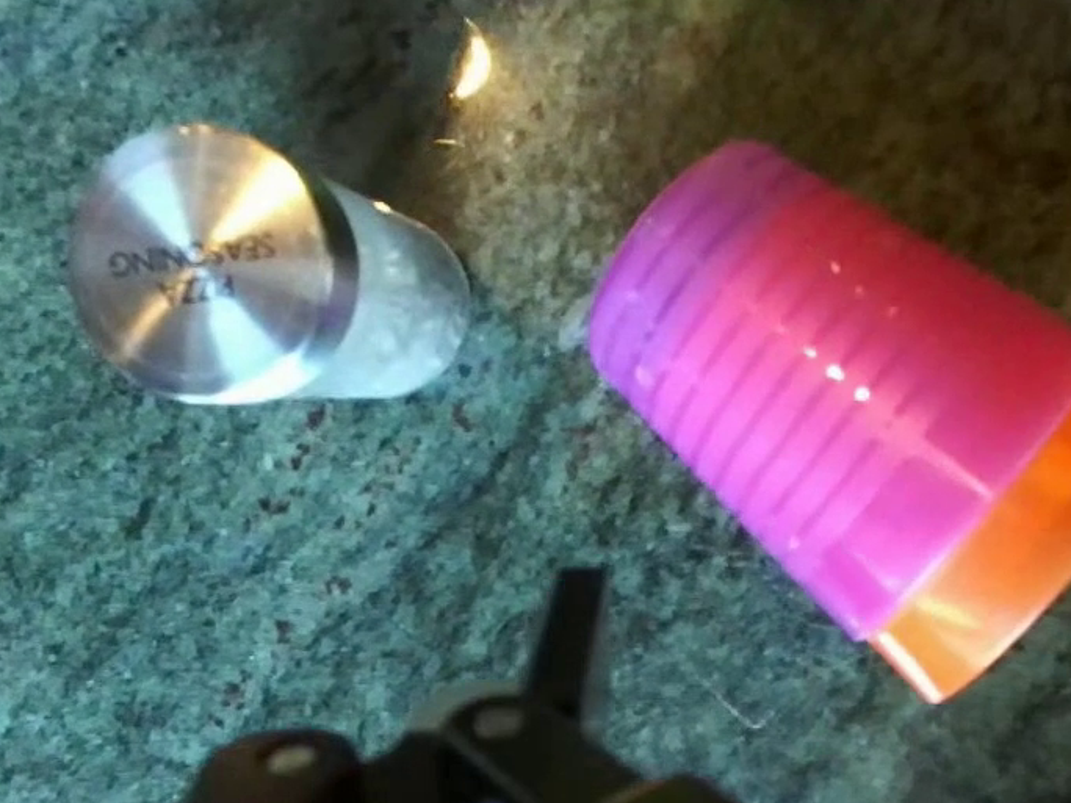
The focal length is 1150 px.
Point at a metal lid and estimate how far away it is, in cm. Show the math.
Position in the image: (213, 251)
Edge pixels: (81, 203), (343, 334)
Span in the image = sqrt((343 - 81)**2 + (334 - 203)**2) = 293 px
True span ~ 4.6 cm
Depth = focal length * true span / span in the image = 1150 * 4.6 / 293 = 18.1 cm
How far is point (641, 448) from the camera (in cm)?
27.4
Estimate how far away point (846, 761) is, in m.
0.277
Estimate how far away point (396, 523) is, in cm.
27.9
